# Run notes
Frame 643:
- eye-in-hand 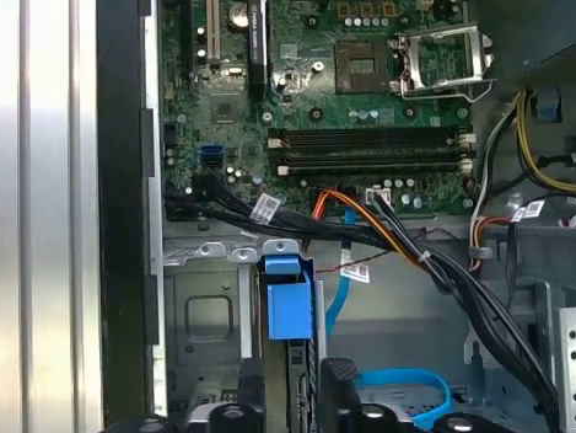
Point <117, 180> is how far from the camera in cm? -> 21.3
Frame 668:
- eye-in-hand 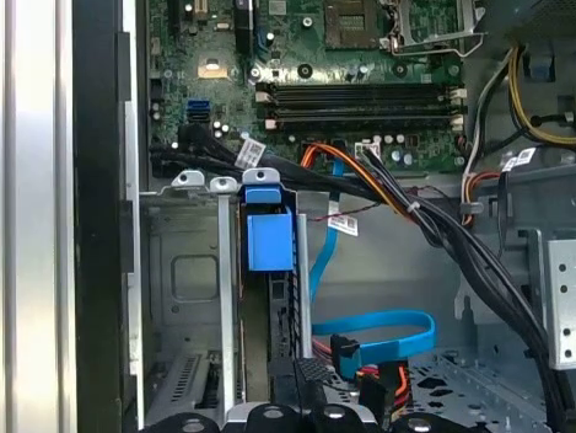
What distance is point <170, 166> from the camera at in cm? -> 34.7
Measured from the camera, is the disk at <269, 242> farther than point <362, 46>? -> nope
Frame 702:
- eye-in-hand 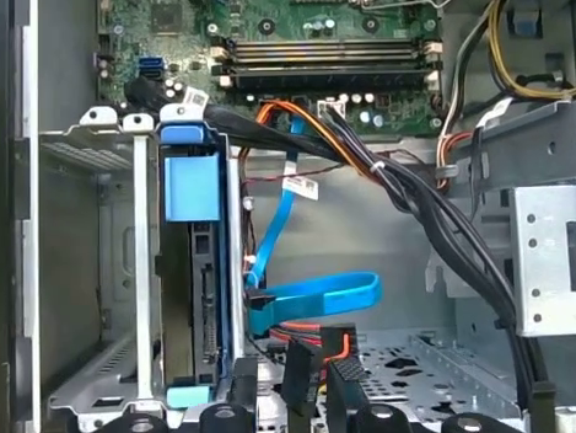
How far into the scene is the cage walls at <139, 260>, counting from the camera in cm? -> 19.8
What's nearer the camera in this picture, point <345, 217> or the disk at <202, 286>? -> disk at <202, 286>
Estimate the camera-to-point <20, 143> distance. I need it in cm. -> 18.0
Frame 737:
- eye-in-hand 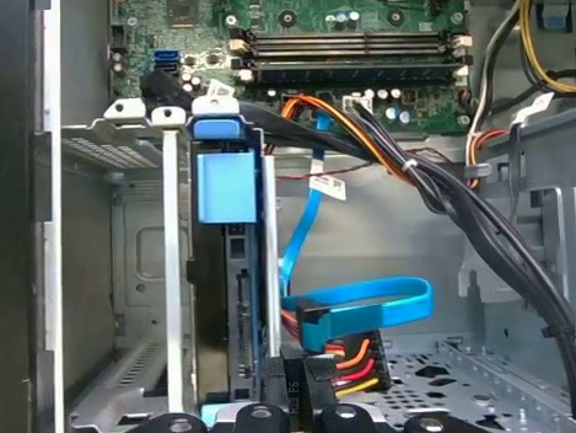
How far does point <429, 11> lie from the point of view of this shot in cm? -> 33.5
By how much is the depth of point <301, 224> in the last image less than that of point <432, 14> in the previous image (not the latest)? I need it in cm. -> 7.3
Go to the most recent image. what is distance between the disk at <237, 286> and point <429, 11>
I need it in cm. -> 25.3
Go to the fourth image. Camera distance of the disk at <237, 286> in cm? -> 18.7
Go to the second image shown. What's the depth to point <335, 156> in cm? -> 33.8
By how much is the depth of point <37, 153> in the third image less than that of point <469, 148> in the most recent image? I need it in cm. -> 14.1
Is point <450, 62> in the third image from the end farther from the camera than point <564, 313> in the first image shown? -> yep
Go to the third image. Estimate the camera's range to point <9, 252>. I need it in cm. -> 17.6
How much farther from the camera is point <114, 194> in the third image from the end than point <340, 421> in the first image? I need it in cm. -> 8.1
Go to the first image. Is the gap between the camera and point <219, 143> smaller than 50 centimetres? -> yep
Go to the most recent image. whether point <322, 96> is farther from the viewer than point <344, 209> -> nope
